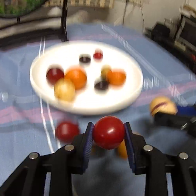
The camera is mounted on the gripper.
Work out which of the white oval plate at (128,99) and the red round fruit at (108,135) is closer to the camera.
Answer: the red round fruit
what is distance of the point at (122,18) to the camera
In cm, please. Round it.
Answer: approximately 99cm
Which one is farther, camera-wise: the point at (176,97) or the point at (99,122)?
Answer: the point at (176,97)
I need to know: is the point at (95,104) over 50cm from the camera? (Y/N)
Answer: N
